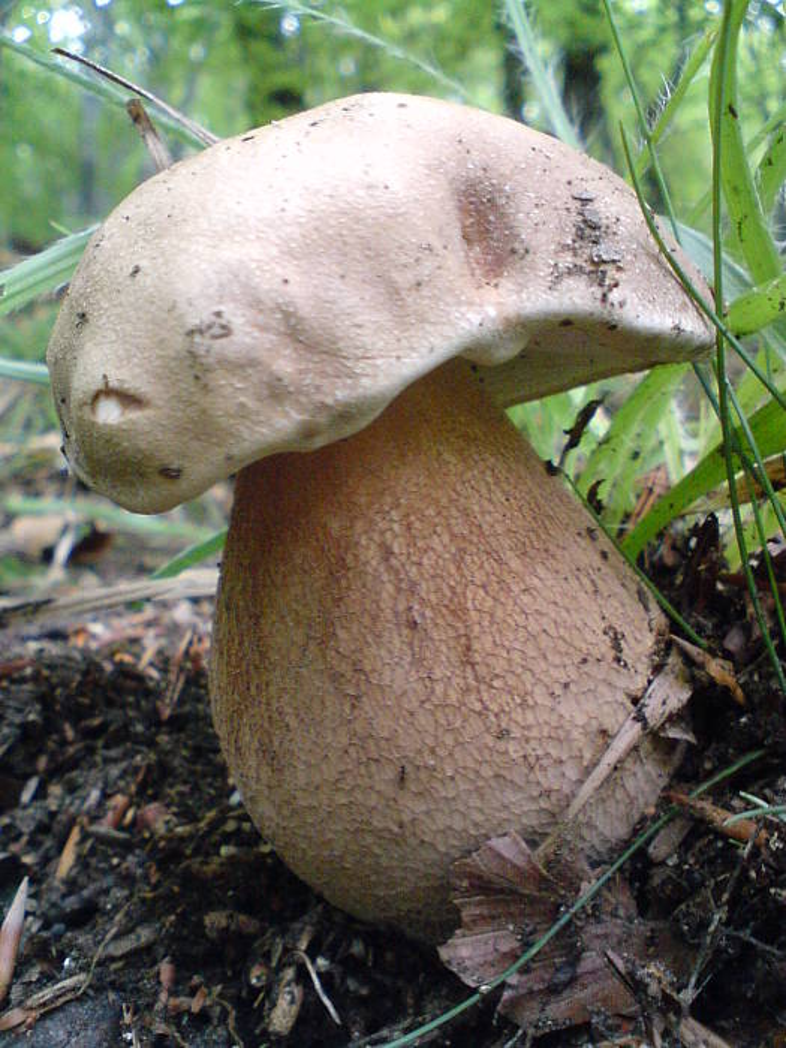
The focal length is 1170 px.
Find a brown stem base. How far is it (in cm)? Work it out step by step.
Pixel: (422, 655)
Edges: (418, 933), (427, 376)
Size in pixels = √((427 - 418)² + (933 - 376)²) = 557 px
Real size ≈ 8.7 cm
Distance from the camera = focal length × real size / size in pixels = 1170 × 8.7 / 557 = 18.3 cm
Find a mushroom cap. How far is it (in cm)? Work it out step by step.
Pixel: (349, 288)
Edges: (48, 360), (641, 220)
Size in pixels = √((641 - 48)² + (360 - 220)²) = 609 px
Real size ≈ 8.2 cm
Distance from the camera = focal length × real size / size in pixels = 1170 × 8.2 / 609 = 15.8 cm
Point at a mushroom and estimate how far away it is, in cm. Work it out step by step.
Pixel: (390, 472)
Edges: (318, 113), (449, 921)
Size in pixels = √((449 - 318)² + (921 - 113)²) = 819 px
Real size ≈ 12.3 cm
Distance from the camera = focal length × real size / size in pixels = 1170 × 12.3 / 819 = 17.6 cm
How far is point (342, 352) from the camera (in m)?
0.151
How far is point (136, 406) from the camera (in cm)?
15.4
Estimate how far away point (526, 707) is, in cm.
17.8
